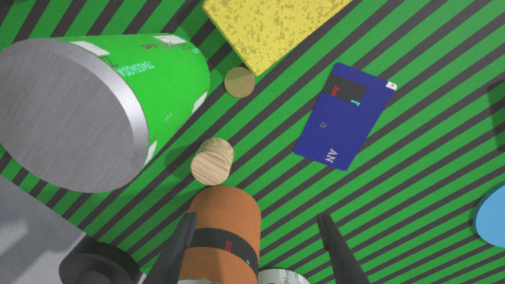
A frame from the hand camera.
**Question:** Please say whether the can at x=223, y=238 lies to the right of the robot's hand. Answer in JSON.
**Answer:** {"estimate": false}

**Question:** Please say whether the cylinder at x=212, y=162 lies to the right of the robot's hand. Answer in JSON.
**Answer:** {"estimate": false}

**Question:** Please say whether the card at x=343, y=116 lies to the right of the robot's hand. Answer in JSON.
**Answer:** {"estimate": true}

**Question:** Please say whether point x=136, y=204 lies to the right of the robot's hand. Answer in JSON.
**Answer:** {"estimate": false}

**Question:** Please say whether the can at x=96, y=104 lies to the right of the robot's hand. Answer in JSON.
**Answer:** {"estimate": false}

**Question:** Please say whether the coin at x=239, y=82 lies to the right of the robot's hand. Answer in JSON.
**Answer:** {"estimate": false}

